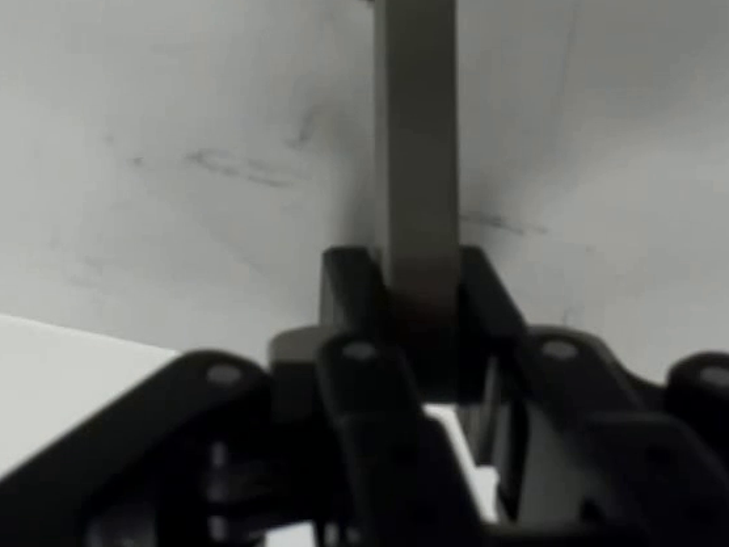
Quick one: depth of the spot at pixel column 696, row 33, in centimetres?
21 cm
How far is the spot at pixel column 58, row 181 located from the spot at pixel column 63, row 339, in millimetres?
139 mm
